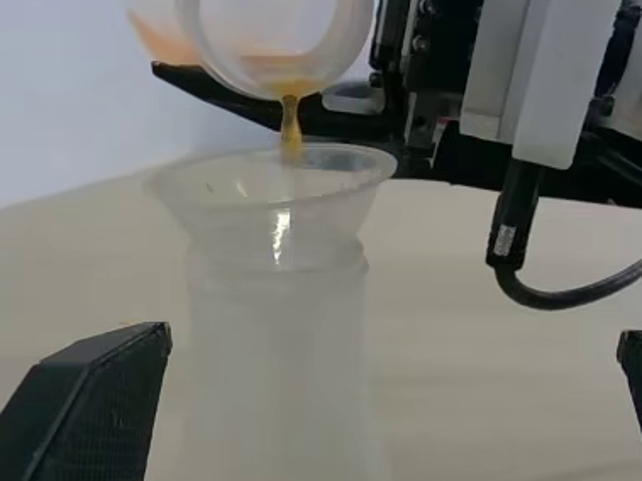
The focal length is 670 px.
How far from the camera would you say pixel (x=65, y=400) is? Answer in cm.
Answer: 6.9 centimetres.
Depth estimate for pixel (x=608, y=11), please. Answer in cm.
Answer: 14.6 centimetres.
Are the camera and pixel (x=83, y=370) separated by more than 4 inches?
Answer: No.
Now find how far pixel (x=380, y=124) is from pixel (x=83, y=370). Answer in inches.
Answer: 5.6 inches.
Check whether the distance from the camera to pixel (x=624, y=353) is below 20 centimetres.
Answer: Yes.
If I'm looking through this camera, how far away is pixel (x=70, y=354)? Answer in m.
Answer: 0.081 metres.
